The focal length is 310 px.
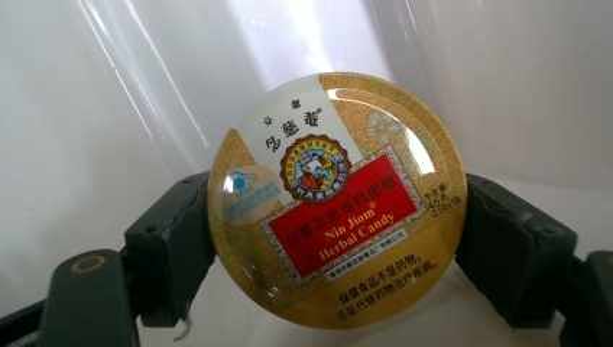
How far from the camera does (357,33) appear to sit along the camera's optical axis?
0.541 feet

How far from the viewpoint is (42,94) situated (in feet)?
0.496

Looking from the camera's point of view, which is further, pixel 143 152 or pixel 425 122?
pixel 143 152

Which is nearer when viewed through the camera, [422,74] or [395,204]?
[395,204]

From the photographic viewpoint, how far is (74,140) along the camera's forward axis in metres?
0.157

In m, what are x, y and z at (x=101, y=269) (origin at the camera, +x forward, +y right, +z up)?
(0.061, -0.040, -0.019)

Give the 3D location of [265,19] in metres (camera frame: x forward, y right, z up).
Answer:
(0.158, -0.020, 0.078)

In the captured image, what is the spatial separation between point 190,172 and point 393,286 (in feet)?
0.411

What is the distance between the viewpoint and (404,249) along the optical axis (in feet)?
0.264

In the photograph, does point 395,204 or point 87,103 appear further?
point 87,103

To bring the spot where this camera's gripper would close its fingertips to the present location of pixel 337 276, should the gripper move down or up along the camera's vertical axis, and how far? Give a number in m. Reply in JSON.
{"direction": "down", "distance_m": 0.018}

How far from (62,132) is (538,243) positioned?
196 mm

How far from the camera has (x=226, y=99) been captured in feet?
0.535

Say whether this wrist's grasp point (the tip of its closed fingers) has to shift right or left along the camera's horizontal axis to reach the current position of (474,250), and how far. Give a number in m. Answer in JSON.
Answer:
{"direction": "right", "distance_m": 0.036}

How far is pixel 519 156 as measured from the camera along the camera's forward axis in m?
0.175

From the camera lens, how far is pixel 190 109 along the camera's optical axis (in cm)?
16.2

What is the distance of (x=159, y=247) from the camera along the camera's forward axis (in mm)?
64

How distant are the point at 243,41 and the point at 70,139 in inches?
3.96

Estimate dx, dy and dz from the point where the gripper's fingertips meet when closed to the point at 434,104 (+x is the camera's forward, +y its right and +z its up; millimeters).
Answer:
(65, 64, 48)

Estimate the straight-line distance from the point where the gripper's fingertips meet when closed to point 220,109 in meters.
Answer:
0.085

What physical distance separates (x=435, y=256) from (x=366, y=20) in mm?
131

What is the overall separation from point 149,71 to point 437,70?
15.2 cm

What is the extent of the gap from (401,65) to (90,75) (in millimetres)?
159

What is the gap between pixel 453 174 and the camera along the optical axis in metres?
0.078

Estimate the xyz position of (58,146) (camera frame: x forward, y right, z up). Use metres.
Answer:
(0.157, -0.124, 0.014)
